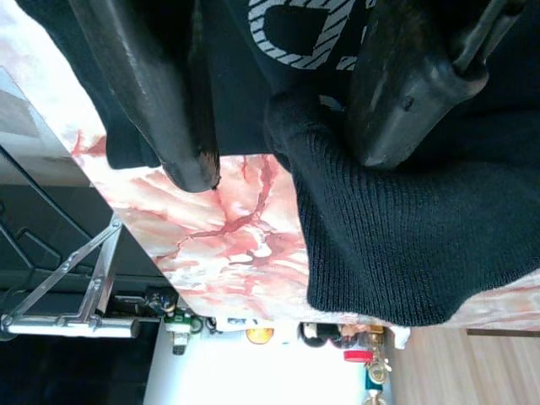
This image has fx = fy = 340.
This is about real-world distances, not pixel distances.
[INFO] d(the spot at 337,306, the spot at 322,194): 3.7 cm
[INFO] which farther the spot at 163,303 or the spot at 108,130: The spot at 163,303
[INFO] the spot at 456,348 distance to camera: 82.2 cm
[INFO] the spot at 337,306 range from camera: 10.0 cm
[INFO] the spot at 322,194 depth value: 8.4 cm
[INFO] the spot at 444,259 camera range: 9.2 cm
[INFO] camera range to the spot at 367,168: 7.9 cm
